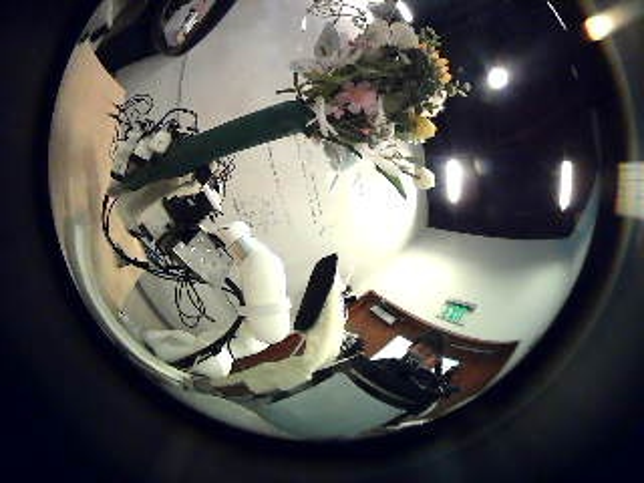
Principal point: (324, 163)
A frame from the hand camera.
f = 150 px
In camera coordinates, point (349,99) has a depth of 14.7 centimetres.
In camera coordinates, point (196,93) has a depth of 80.2 centimetres.
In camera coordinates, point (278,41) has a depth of 111.0 centimetres.
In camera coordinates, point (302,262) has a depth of 110.6 centimetres.
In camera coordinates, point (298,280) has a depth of 107.1 centimetres.
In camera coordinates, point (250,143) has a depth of 13.1 centimetres.
